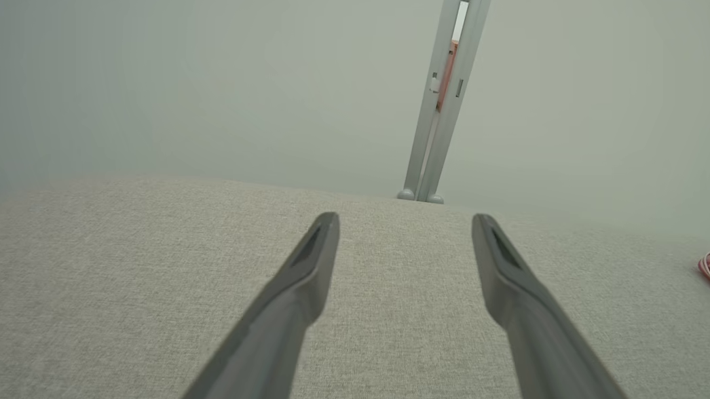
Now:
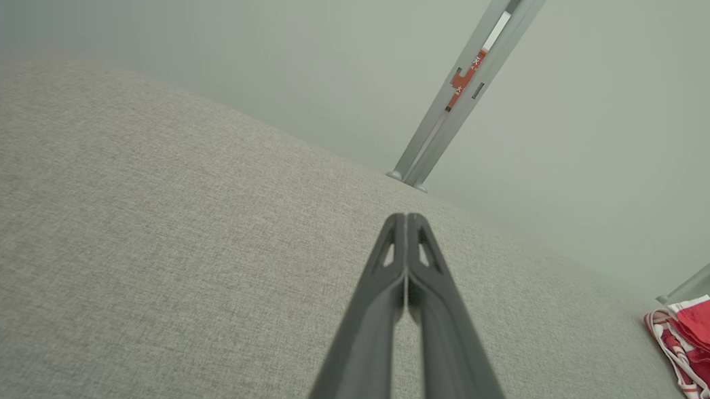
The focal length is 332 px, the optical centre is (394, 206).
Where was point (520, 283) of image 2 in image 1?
[547, 267]
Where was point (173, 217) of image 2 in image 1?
[181, 300]
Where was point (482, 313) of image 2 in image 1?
hidden
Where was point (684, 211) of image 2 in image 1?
out of view
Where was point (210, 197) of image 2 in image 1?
[213, 271]
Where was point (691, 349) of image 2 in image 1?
out of view
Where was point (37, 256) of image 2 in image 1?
[65, 369]
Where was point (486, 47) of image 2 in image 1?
[452, 45]
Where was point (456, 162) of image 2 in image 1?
[460, 162]
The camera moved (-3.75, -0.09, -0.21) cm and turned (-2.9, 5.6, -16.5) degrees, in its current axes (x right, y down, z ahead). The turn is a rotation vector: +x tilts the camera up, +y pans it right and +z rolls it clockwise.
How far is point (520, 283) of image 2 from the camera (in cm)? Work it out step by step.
Same point in image 1: (547, 267)
Lens distortion: small
Corrected for the turn = (547, 267) rotated by (2.9, -5.6, 16.5) degrees = (488, 283)
Disparity in x = 488 − 520 = -32 px
Pixels from centre = 488 − 394 = 94 px
Depth = (focal length × move right − pixels from centre × move ahead) / disparity = (332 × (-3.75) − 94 × (-0.21)) / (-32) = (-1245 − (-19.74)) / (-32) = -1225.26 / (-32) = 38.3 cm
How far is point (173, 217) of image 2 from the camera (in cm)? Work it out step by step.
Same point in image 1: (181, 300)
Lens distortion: small
Corrected for the turn = (181, 300) rotated by (2.9, -5.6, 16.5) degrees = (117, 216)
Disparity in x = 117 − 173 = -56 px
Pixels from centre = 117 − 394 = -277 px
Depth = (focal length × move right − pixels from centre × move ahead) / disparity = (332 × (-3.75) − (-277) × (-0.21)) / (-56) = (-1245 − 58.17) / (-56) = -1303.17 / (-56) = 23.3 cm
